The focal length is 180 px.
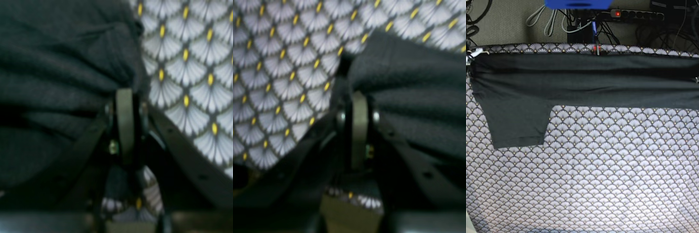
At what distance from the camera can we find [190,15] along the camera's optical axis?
146 millimetres

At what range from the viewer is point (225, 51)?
13.6cm

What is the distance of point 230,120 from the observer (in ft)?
0.414

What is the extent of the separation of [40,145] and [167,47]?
0.122 metres

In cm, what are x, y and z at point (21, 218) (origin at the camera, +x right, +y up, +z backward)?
(-2.0, -2.2, -3.9)

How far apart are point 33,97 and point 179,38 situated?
12.2 centimetres

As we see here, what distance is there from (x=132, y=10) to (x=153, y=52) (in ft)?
0.143

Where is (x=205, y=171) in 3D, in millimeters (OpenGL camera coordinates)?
(30, -19, -57)

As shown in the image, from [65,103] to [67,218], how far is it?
0.095 meters

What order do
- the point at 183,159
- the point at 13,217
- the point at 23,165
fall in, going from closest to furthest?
the point at 13,217 < the point at 183,159 < the point at 23,165

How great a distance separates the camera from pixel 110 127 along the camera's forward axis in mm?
94

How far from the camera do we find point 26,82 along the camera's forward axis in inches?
5.03

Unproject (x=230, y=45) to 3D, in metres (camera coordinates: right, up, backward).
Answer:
(0.094, 0.058, -0.137)

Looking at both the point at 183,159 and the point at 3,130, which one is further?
the point at 3,130

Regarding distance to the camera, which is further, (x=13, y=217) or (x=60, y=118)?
(x=60, y=118)

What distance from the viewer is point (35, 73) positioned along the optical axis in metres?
0.128

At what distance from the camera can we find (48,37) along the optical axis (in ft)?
0.440

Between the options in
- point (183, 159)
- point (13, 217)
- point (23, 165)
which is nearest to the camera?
point (13, 217)

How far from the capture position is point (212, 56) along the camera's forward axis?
0.450 ft

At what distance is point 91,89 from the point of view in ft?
0.413

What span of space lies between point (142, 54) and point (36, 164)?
0.375 feet

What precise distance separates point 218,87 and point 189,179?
0.344ft

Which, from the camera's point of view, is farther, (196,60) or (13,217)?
(196,60)
